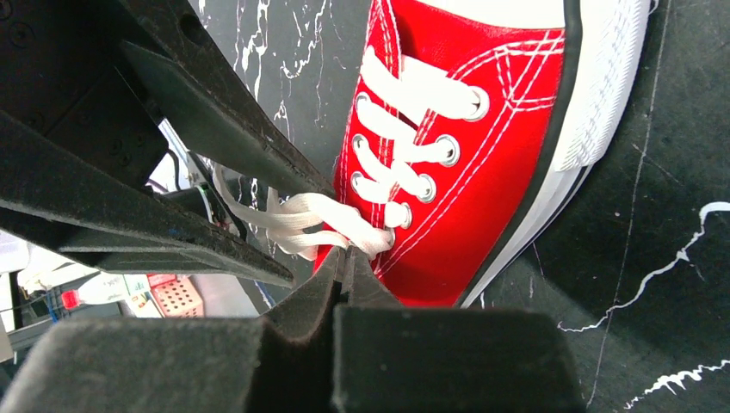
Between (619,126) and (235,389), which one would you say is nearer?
(235,389)

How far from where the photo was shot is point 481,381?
0.097 ft

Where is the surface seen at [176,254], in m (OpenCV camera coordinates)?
(-0.073, 0.017, 0.143)

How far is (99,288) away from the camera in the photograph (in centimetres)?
71.5

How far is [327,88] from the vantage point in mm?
235

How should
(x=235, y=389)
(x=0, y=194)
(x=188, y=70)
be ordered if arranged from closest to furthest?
(x=235, y=389), (x=0, y=194), (x=188, y=70)

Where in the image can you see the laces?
(301, 215)

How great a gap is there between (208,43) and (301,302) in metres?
0.090

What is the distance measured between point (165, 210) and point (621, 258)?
0.148m

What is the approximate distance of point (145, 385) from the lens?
0.029 metres

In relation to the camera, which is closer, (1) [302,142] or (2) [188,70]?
(2) [188,70]

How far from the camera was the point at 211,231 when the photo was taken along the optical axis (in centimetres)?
12.1

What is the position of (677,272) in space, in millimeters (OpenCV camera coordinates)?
(96, 19, 114)

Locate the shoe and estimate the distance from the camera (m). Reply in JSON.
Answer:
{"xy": [483, 188], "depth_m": 0.114}

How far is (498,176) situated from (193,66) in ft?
0.327

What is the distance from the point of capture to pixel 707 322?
11.1cm

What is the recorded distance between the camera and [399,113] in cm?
13.1

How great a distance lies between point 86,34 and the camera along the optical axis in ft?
0.358

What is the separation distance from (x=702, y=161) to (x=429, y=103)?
77 millimetres
